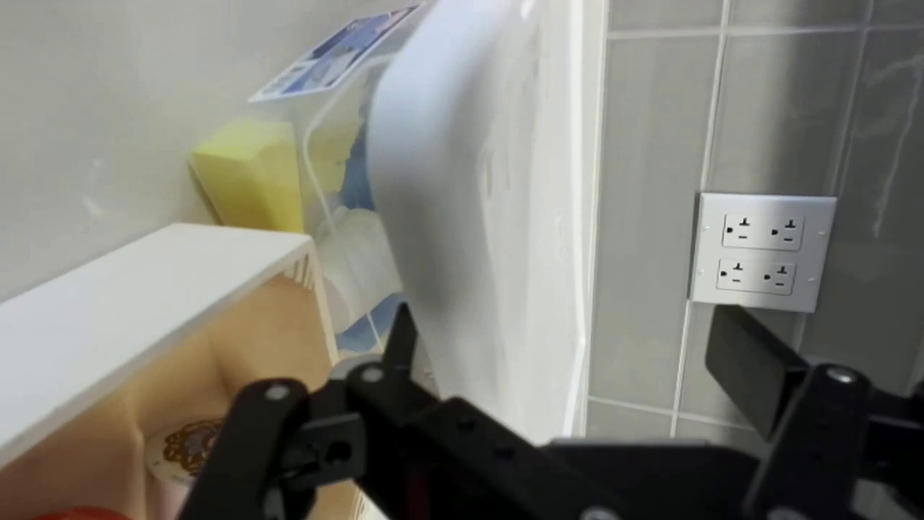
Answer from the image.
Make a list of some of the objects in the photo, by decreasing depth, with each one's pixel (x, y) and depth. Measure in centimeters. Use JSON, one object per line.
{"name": "white electrical outlet", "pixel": [751, 250], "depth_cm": 51.2}
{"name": "white paper roll", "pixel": [359, 271], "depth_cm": 25.7}
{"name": "yellow box", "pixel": [248, 170], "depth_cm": 20.1}
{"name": "white paper roll", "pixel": [175, 455], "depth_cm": 18.5}
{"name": "white wooden box", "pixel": [164, 328], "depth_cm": 13.0}

